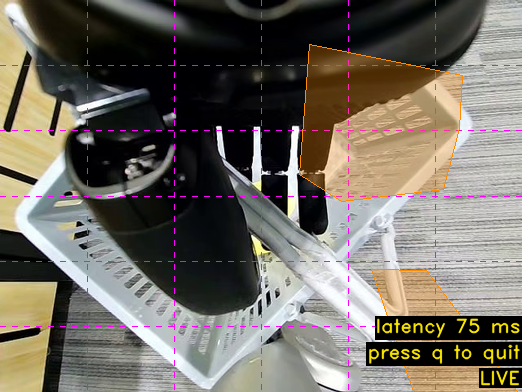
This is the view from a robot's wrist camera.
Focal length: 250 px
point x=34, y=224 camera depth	24.5cm
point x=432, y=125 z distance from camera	26.7cm
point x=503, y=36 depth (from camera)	67.1cm
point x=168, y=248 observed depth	6.8cm
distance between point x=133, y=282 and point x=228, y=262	25.8cm
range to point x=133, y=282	28.9cm
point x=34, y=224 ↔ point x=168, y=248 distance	26.8cm
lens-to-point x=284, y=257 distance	11.5cm
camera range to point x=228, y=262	8.3cm
